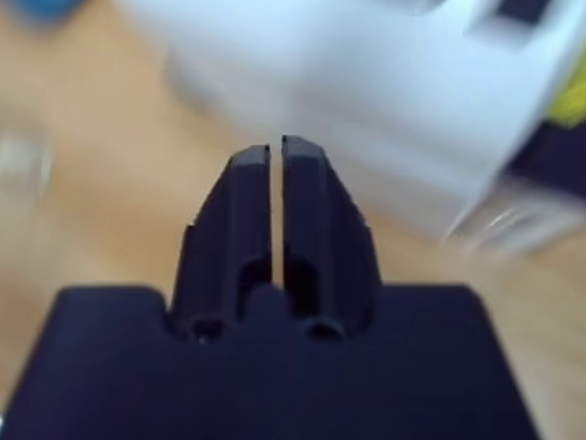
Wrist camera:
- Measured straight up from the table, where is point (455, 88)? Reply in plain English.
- It's 19.9 centimeters up.
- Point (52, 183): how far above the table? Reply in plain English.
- Its height is 0.0 centimeters.
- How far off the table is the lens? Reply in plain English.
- The camera is at 37.0 centimeters.
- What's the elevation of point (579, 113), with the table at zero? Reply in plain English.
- It's 16.8 centimeters up.
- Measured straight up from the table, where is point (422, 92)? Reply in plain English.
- Its height is 19.3 centimeters.
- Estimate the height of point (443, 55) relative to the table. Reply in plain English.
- Its height is 20.6 centimeters.
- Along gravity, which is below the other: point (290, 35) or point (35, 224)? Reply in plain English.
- Point (35, 224) is lower.
